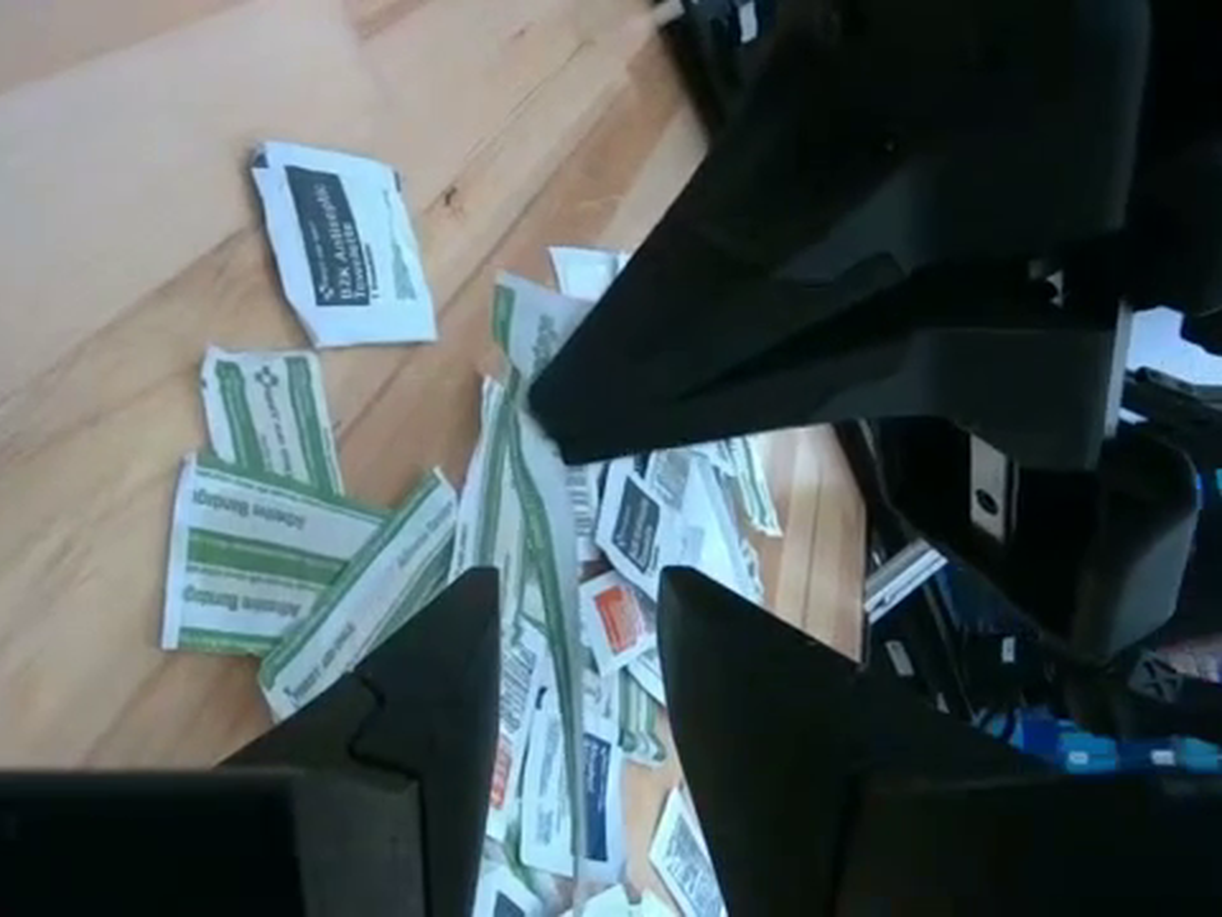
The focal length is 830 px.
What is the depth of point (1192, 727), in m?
0.668
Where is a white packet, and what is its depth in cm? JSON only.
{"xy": [342, 238], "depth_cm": 21.9}
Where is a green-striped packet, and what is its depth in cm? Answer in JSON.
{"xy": [263, 385], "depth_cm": 18.9}
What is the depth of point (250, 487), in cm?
18.0
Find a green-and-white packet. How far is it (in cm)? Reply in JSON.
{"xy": [268, 536], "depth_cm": 18.1}
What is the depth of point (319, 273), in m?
0.211
